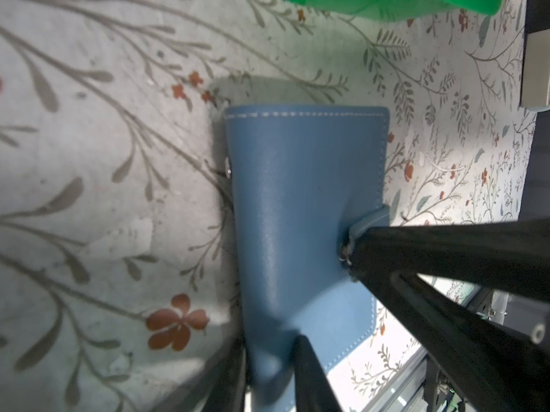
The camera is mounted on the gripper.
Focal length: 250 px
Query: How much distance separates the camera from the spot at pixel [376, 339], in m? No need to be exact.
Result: 0.17m.
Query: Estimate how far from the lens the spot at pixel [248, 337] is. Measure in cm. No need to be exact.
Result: 8cm.
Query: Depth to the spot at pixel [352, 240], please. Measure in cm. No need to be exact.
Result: 10cm.
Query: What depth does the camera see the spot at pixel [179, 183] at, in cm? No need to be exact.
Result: 7cm.
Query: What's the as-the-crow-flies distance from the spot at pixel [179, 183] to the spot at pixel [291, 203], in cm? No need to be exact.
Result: 3cm.
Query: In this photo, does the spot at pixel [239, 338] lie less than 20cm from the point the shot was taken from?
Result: Yep.
